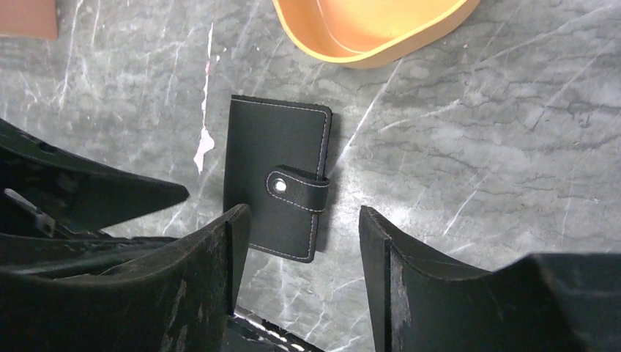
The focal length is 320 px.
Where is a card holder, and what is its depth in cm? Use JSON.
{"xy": [277, 181], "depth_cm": 20.6}
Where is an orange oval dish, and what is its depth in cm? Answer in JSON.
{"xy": [357, 33], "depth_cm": 18.2}
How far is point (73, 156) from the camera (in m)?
0.18
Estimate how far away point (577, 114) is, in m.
0.15
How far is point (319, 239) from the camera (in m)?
0.22
